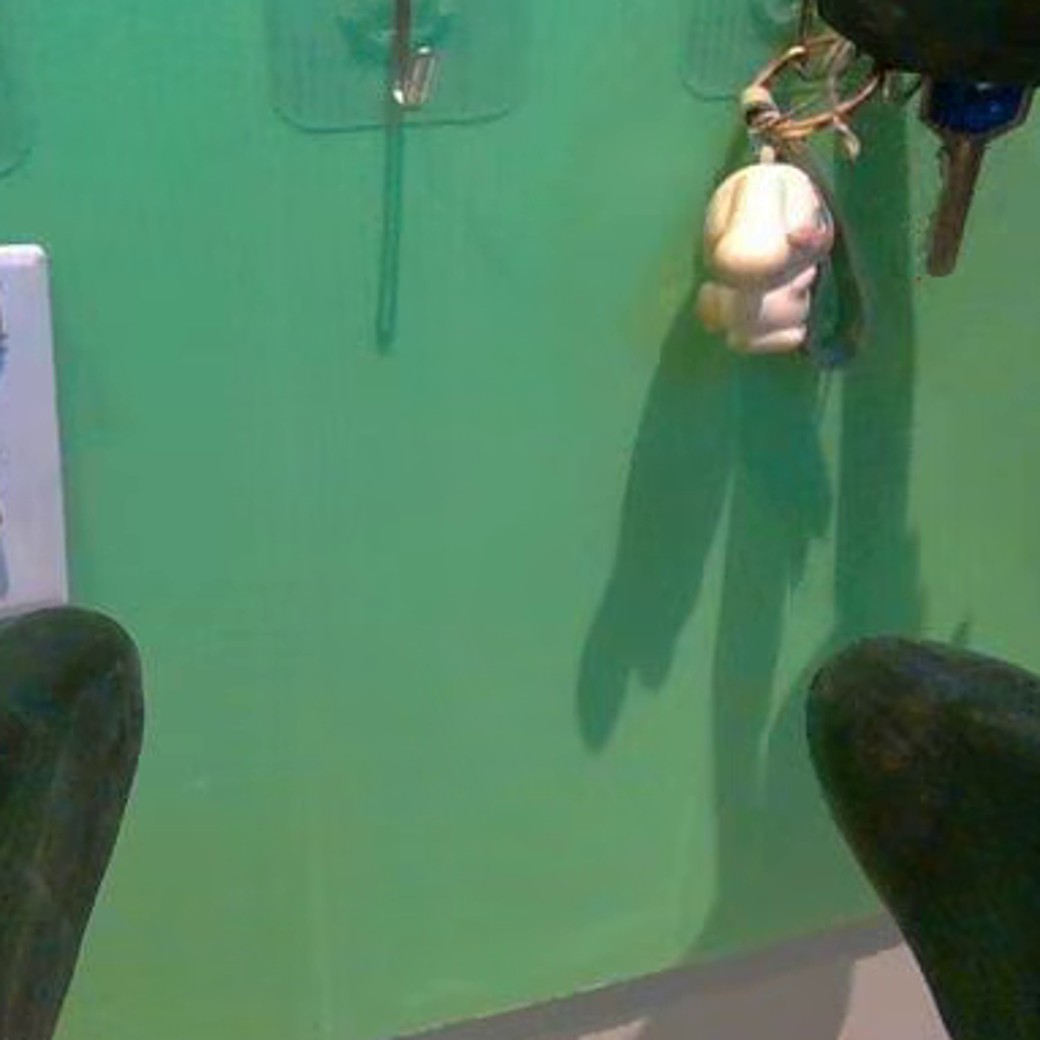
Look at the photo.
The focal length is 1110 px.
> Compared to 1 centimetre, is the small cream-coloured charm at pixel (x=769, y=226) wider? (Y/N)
Y
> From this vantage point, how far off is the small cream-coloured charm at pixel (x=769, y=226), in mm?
Approx. 233 millimetres
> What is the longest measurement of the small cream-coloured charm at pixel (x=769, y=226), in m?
Approx. 0.040 metres
